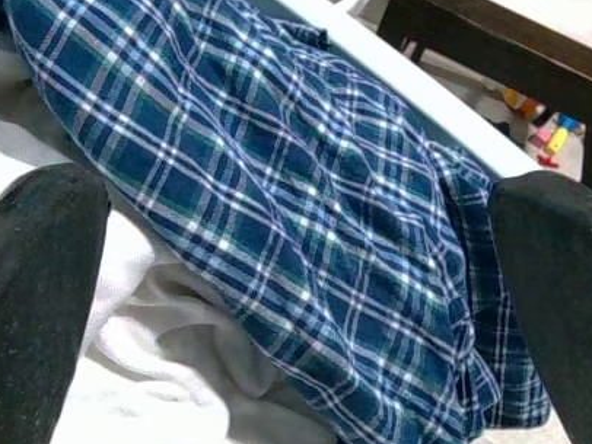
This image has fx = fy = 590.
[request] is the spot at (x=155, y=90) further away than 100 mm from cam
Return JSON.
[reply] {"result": true}
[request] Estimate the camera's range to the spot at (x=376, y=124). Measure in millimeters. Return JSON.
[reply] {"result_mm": 241}
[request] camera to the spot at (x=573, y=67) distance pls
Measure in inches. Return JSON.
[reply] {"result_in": 27.8}
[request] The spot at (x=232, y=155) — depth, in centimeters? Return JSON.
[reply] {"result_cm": 18.4}
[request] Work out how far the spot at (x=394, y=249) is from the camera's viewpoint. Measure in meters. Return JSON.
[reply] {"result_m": 0.211}
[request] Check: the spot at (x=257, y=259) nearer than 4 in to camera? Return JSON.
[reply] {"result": false}
